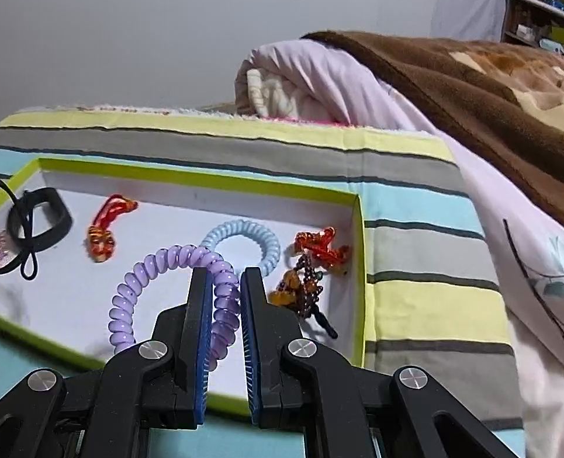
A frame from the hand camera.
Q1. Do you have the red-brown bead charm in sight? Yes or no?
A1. yes

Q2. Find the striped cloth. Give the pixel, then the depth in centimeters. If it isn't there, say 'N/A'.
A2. x=418, y=207, 28.3 centimetres

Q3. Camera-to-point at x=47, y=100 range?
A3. about 102.5 centimetres

